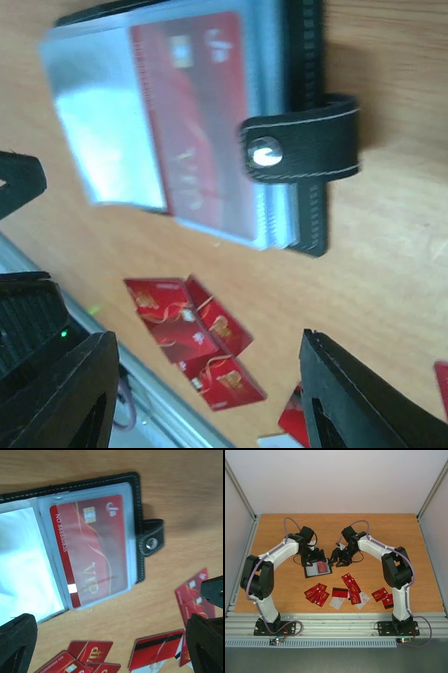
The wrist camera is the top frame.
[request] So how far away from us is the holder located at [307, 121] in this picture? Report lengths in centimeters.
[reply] 10.3 cm
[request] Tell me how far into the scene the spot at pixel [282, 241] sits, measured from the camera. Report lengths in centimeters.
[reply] 15.0 cm
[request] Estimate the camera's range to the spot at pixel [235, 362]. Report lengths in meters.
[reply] 0.233 m
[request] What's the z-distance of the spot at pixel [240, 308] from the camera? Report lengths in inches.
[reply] 8.1 in
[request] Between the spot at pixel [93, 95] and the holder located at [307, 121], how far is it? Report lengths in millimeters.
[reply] 123 mm
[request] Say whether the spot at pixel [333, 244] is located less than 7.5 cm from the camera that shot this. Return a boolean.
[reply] False
